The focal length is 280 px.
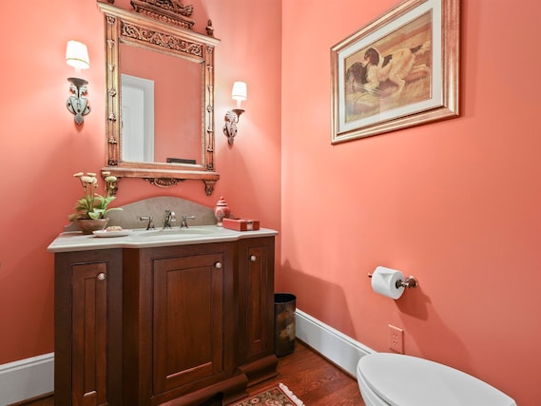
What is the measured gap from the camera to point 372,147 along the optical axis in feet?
5.56

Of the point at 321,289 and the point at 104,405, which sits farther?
the point at 321,289

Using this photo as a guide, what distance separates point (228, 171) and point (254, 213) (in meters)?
0.40

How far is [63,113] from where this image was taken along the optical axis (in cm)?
157

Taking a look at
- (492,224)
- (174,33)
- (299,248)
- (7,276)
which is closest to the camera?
(492,224)

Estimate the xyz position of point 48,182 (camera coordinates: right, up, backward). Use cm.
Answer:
(-124, 12, -154)

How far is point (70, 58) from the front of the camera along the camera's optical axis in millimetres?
1498

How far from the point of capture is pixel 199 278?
57.9 inches

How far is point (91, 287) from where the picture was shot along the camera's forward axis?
48.8 inches

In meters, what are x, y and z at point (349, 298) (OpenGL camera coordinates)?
(0.50, -0.61, -1.83)

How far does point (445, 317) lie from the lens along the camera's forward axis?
135 cm

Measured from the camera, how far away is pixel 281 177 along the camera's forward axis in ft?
8.07

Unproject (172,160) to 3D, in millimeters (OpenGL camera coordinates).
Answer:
(-672, 292, -1917)

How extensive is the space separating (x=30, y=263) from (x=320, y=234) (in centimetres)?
176

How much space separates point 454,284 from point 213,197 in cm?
153

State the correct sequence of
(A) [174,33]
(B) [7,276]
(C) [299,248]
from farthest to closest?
(C) [299,248]
(A) [174,33]
(B) [7,276]

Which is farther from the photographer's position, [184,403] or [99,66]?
[99,66]

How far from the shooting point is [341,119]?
1867 mm

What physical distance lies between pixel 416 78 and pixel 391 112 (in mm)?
196

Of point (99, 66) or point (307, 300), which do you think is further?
point (307, 300)

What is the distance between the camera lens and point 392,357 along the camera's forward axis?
1.22m

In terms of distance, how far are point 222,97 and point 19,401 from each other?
2.19 meters

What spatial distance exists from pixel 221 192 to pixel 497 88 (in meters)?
1.64
